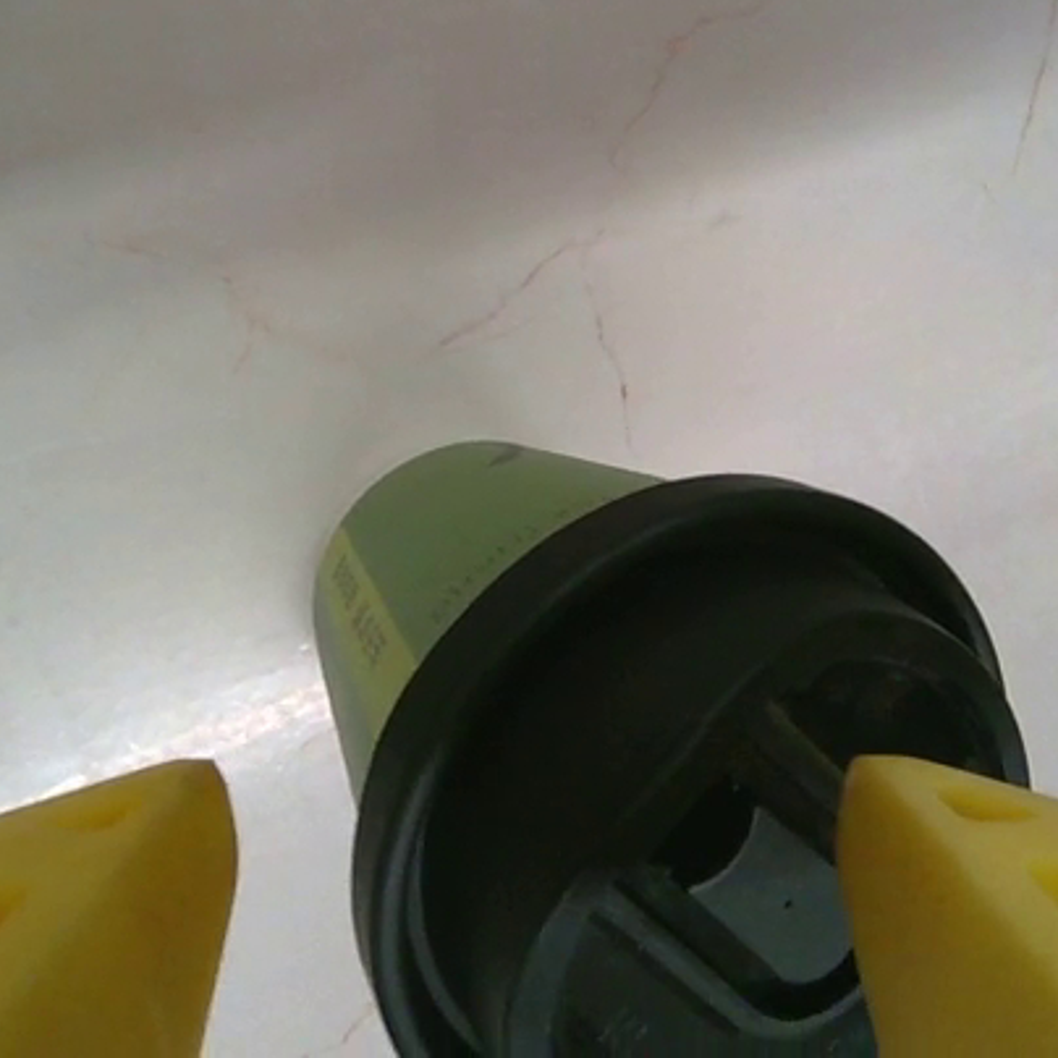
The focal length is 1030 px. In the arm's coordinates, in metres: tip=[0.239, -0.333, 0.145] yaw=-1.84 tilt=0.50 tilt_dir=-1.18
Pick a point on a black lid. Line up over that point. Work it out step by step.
Black lid: pixel (608, 881)
Where the gripper would land: (493, 761)
Offset right in the picture: about 0.007 m
Offset up in the picture: about -0.008 m
Picture right, in the arm's axes = (cos(yaw), sin(yaw)) = (cos(-1.84), sin(-1.84)) = (-0.266, -0.964)
Picture up, in the arm's axes = (-sin(yaw), cos(yaw)) = (0.964, -0.266)
Move = offset right * picture right + offset up * picture up = 0.007 * (-0.266, -0.964) + (-0.008) * (0.964, -0.266) = (-0.010, -0.005) m
Goal = tip + move = (0.239, -0.333) + (-0.010, -0.005) = (0.229, -0.338) m
Distance to move = sqrt((-0.010)^2 + (-0.005)^2) = 0.011 m
Lined up already (within 0.02 m)? 0.011 < 0.02, so yes
